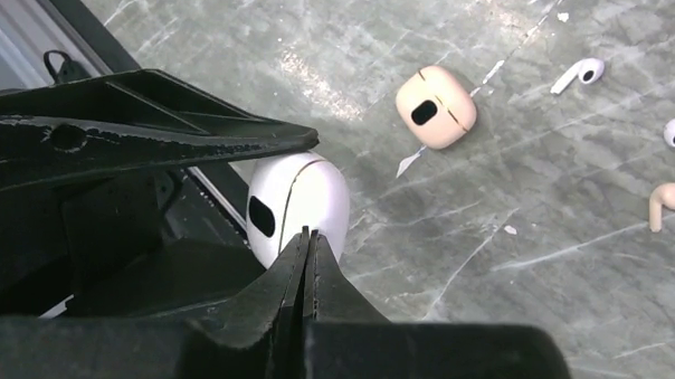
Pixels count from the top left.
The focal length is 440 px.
The remaining forward travel before the fingers are even with the case at (294, 201) is 1.3 cm.
